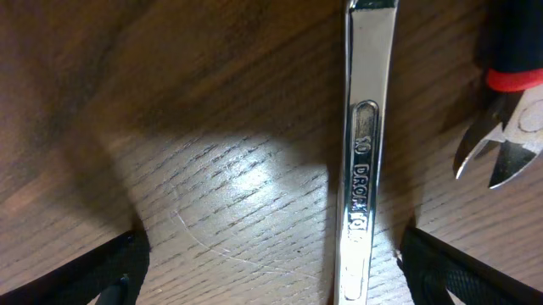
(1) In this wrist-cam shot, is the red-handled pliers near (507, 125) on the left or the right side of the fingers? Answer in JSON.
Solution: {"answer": "right"}
